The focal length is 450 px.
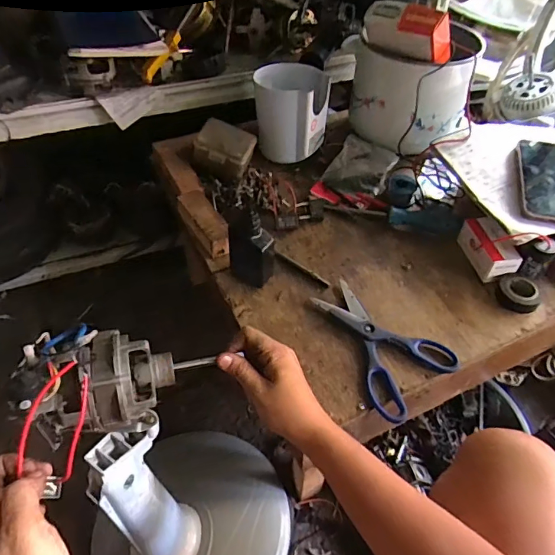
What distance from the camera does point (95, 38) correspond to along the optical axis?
778 mm

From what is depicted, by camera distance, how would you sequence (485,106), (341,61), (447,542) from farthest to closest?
(485,106), (341,61), (447,542)

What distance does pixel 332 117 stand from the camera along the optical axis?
98.3cm

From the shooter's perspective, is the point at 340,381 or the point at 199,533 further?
the point at 199,533

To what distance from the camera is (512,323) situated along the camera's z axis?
0.603 meters

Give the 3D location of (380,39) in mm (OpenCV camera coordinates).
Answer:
(165, -380, 720)

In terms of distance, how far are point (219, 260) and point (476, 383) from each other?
0.508m

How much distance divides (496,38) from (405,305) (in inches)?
31.25

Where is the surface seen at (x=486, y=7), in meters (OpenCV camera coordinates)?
(0.469, -0.604, 1.009)

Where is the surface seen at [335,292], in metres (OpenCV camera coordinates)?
(0.080, 0.021, 0.628)

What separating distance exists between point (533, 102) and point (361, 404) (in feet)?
2.506

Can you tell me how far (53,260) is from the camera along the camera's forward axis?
0.986 m

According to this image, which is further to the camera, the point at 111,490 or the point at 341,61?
the point at 341,61

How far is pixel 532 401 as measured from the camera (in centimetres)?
85.5

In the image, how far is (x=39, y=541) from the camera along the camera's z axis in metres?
0.268

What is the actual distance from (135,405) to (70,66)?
0.596 metres

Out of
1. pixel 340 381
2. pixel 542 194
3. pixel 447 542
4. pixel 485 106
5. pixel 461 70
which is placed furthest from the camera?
pixel 485 106

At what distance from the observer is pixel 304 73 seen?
768 millimetres

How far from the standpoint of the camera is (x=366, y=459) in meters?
0.394

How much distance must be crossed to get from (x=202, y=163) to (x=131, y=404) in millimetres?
484

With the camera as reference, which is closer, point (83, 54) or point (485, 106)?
point (83, 54)

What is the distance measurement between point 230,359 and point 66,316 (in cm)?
71.9

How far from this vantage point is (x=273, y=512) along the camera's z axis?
2.296 feet
